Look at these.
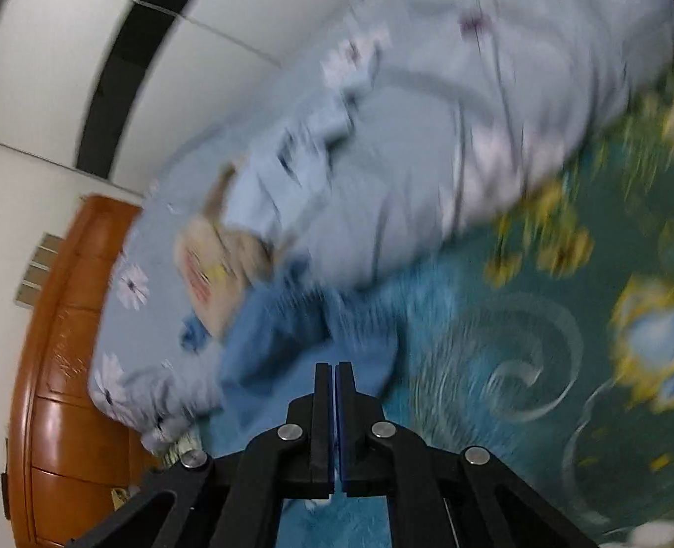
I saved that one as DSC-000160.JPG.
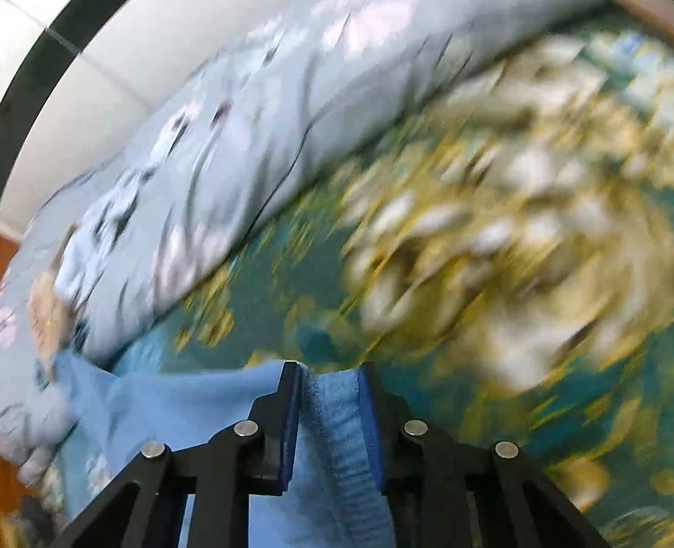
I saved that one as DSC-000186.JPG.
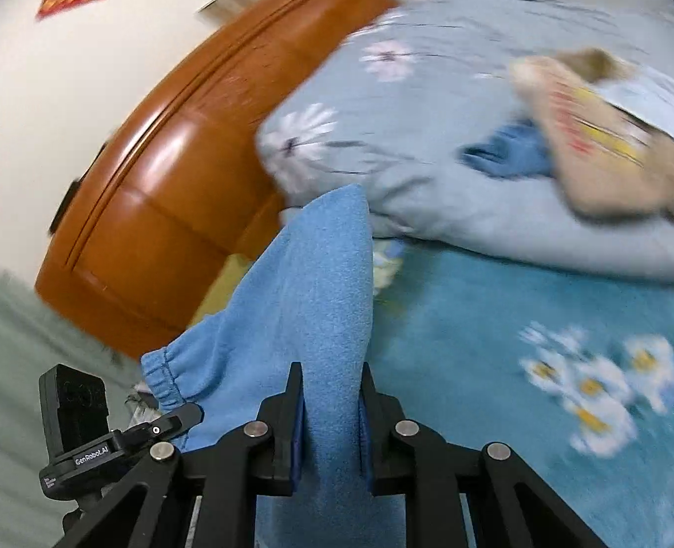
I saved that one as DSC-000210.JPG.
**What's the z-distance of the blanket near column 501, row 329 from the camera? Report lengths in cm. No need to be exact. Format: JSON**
{"result_cm": 33}

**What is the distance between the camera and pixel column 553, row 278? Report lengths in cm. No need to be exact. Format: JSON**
{"result_cm": 31}

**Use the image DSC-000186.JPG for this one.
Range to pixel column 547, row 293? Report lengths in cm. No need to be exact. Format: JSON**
{"result_cm": 13}

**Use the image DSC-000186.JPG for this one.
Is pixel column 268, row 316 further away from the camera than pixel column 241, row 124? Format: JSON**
{"result": false}

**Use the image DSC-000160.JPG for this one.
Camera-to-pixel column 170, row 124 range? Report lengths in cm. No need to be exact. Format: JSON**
{"result_cm": 120}

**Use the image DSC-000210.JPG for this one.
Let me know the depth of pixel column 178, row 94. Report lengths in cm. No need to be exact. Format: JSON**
{"result_cm": 66}

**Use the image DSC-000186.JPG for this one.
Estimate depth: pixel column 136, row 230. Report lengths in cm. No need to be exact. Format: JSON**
{"result_cm": 32}

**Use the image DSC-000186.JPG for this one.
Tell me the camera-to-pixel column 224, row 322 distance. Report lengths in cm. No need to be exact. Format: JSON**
{"result_cm": 24}

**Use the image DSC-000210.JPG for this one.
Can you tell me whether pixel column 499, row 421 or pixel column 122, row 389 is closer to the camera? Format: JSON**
{"result": "pixel column 499, row 421"}

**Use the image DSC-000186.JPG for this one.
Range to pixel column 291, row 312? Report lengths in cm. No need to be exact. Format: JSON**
{"result_cm": 21}

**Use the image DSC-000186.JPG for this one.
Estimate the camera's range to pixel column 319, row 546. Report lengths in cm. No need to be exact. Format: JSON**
{"result_cm": 10}

